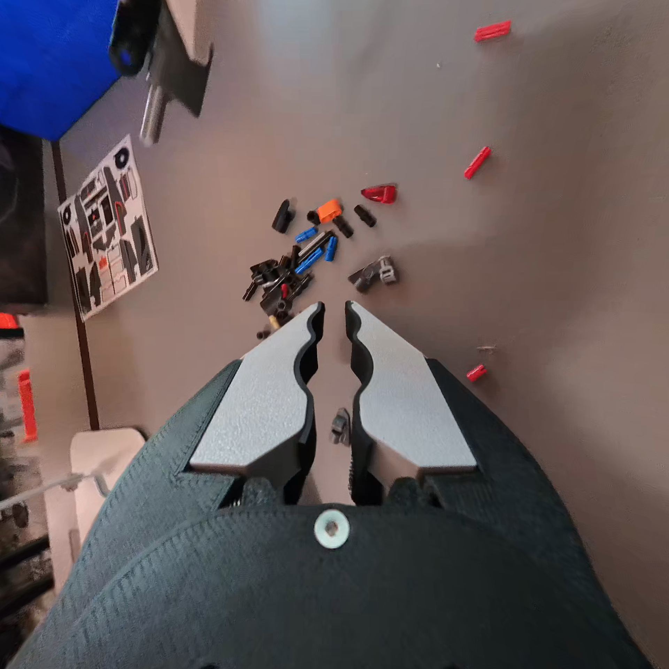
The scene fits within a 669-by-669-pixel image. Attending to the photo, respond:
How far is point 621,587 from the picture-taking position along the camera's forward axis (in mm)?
126

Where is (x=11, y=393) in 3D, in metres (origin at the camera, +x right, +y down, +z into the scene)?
(-2.819, 0.518, 2.448)

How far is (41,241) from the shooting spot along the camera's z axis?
37.2cm

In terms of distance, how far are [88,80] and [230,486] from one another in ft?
1.432

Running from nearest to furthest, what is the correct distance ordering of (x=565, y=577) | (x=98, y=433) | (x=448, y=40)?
1. (x=565, y=577)
2. (x=448, y=40)
3. (x=98, y=433)

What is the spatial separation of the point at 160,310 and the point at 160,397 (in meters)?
0.084

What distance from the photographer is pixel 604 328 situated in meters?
0.127

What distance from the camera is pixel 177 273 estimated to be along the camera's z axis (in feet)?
0.846

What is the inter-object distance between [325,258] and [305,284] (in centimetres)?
2.3

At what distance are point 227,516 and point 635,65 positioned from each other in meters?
0.222

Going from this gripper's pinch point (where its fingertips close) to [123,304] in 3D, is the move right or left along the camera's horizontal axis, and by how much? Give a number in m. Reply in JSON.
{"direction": "left", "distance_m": 0.224}

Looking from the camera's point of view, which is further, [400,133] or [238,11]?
[238,11]

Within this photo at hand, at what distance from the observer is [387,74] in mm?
169

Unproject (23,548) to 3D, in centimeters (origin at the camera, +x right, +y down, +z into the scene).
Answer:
(-142.1, 97.6, 128.1)

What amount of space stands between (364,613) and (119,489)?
0.053 m

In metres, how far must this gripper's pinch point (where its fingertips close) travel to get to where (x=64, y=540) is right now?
0.507

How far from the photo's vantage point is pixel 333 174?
186 mm

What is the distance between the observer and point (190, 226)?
249 millimetres

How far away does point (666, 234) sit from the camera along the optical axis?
0.387 feet

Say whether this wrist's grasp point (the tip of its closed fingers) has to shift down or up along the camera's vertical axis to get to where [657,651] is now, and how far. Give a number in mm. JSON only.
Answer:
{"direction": "down", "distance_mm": 152}

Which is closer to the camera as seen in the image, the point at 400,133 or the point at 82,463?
the point at 400,133

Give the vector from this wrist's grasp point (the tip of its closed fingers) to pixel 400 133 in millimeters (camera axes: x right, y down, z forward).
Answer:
(39, -103, 15)

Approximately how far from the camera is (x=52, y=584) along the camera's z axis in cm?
129.7

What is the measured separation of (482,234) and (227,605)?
0.557 ft

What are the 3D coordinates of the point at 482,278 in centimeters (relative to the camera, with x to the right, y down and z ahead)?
(7.8, -3.0, 14.9)

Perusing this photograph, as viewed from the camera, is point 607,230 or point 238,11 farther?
point 238,11

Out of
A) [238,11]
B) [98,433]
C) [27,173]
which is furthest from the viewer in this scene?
[27,173]
